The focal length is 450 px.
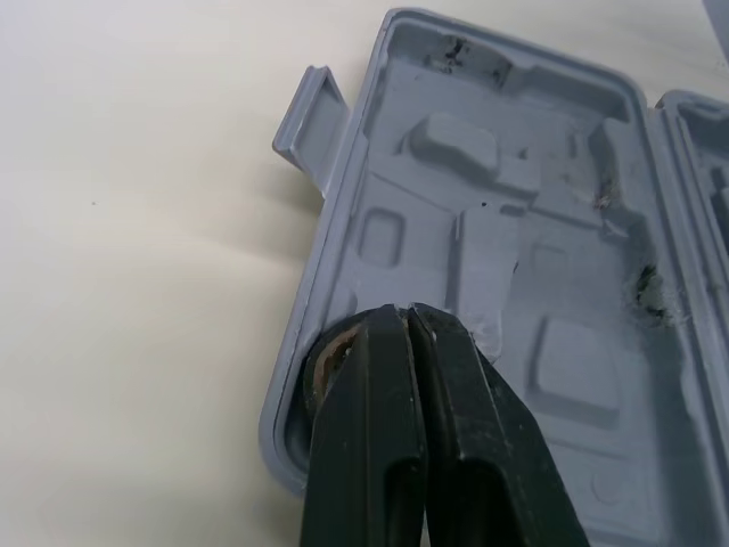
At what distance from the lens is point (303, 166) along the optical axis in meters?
0.123

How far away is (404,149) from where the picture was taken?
0.542 feet

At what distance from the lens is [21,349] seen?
116 mm

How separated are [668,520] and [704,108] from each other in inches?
7.04

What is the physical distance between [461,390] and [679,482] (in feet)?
0.319

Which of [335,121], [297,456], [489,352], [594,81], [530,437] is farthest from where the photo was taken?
[594,81]

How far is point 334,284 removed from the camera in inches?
4.91

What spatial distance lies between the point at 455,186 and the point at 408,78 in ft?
0.219

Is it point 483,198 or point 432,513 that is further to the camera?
point 483,198

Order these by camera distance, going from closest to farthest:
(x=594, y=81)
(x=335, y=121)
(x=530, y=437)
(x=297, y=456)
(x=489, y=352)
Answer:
1. (x=530, y=437)
2. (x=297, y=456)
3. (x=489, y=352)
4. (x=335, y=121)
5. (x=594, y=81)

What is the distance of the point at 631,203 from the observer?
162 millimetres

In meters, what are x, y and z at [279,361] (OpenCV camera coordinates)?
(-0.020, 0.020, 0.103)

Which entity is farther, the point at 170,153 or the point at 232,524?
the point at 170,153

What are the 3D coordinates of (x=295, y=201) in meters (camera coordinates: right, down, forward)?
(-0.025, -0.027, 0.158)

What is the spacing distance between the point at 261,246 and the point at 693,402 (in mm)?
135

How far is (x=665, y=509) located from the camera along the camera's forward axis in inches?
4.67

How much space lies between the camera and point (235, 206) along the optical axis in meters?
0.151

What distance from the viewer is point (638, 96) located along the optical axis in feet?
0.636

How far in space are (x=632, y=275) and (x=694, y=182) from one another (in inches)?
1.89

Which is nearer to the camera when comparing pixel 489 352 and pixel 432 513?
pixel 432 513

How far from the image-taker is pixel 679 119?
0.188 m

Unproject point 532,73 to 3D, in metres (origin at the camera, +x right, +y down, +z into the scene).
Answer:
(0.075, -0.091, 0.199)

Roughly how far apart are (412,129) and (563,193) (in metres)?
0.063
